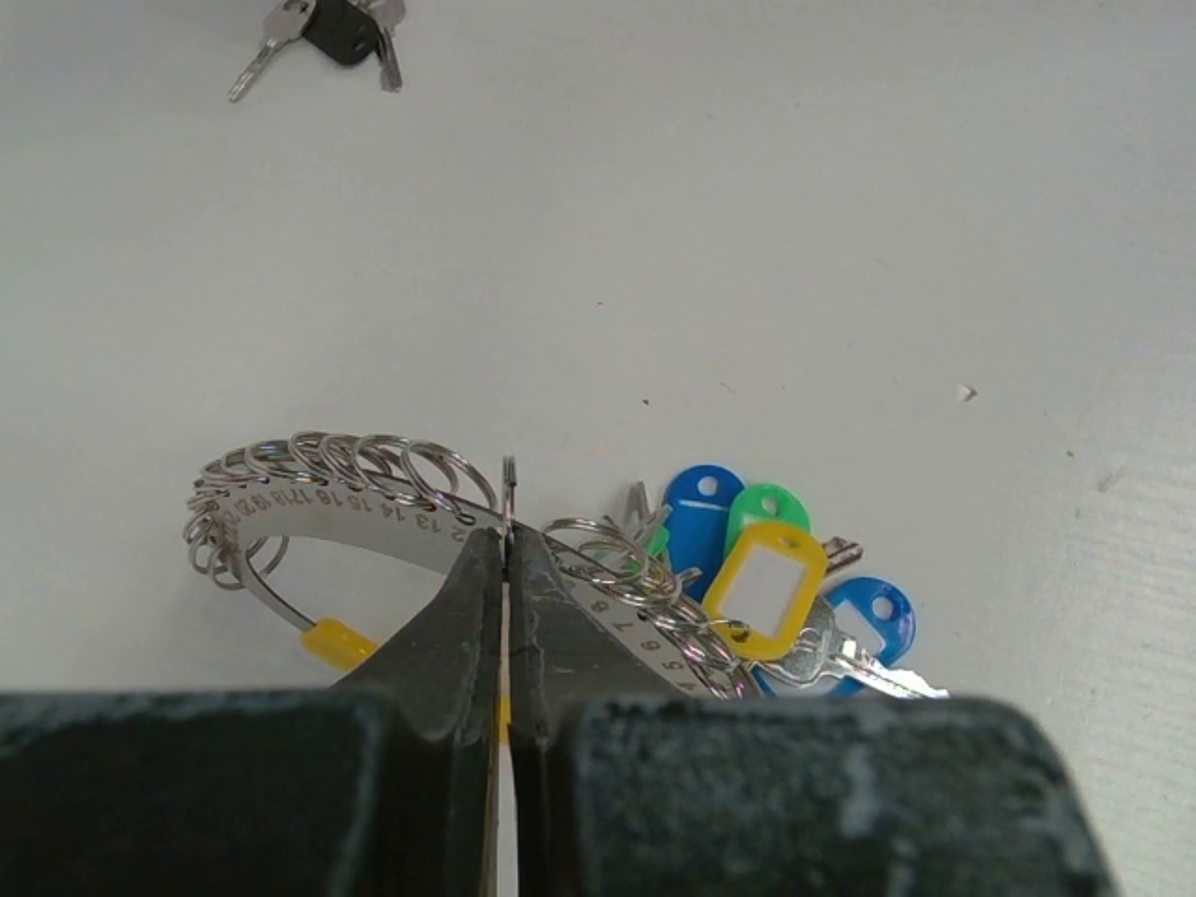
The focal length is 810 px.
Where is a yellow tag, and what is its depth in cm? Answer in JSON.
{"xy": [772, 570], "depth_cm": 19.8}
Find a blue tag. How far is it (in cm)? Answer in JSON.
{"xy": [701, 494], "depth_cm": 22.3}
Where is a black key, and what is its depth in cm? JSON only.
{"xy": [350, 45], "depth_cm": 31.0}
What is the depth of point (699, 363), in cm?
23.8
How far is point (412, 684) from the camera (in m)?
0.079
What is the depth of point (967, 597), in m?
0.200
